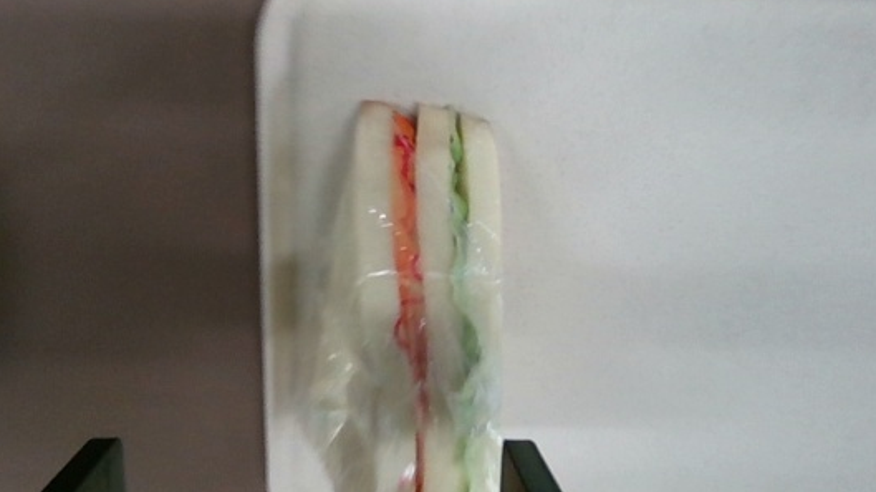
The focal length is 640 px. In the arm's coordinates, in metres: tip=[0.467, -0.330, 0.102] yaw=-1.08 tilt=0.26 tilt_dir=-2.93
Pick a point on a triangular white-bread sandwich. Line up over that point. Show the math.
Triangular white-bread sandwich: at (428, 352)
Where the gripper would land: (336, 349)
Error right in the image ≈ 0.029 m
Error up in the image ≈ 0.005 m
Image right, in the arm's axes = (cos(yaw), sin(yaw)) = (cos(-1.08), sin(-1.08)) = (0.471, -0.882)
Image up, in the arm's axes = (-sin(yaw), cos(yaw)) = (0.882, 0.471)
Move = error right × image right + error up × image up = 0.029 × (0.471, -0.882) + 0.005 × (0.882, 0.471) = (0.018, -0.023) m
Goal = tip + move = (0.467, -0.330) + (0.018, -0.023) = (0.485, -0.353) m
Length of the move = √(0.018² + (-0.023)²) = 0.029 m
Lined up before moving (within 0.02 m)? 0.029 ≥ 0.02, so no
